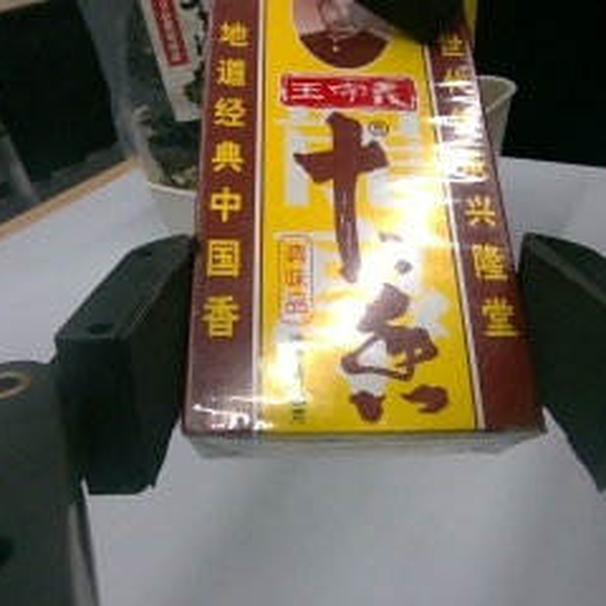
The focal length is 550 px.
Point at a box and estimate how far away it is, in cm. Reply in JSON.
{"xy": [357, 334], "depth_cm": 8.6}
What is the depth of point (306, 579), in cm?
20.1
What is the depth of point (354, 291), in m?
0.09
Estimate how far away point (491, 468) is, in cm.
23.3
